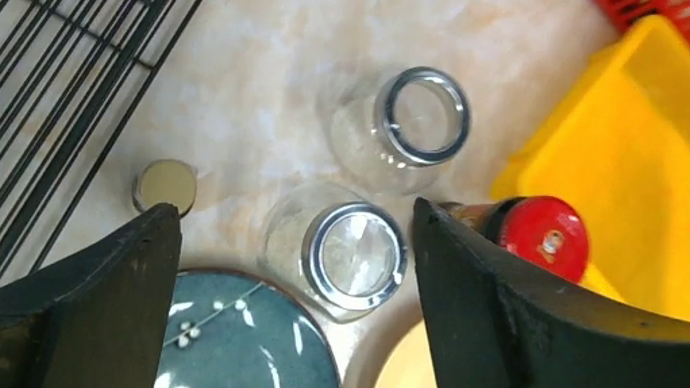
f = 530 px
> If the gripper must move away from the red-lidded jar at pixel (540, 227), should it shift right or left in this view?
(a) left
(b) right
a
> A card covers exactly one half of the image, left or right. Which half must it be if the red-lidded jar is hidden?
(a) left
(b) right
b
